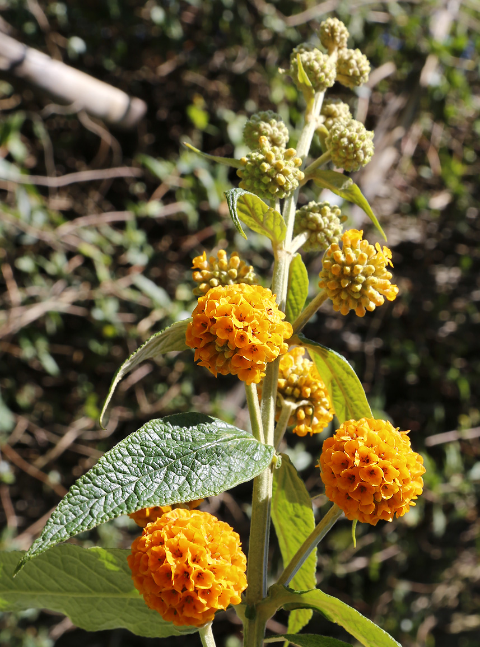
Query: For the orange and yellow flower ball near (189, 566), is its width over 0.015 m? Format: JSON
Result: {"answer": true}
Query: From the camera, how far is the orange and yellow flower ball near (189, 566), in meters? Format: JSON
Result: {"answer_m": 0.18}
Query: Is the green flower bud cluster near (220, 271) farther from the camera than the green leaf near (155, 474), or is it the other way around? Format: JSON
Result: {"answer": "green flower bud cluster"}
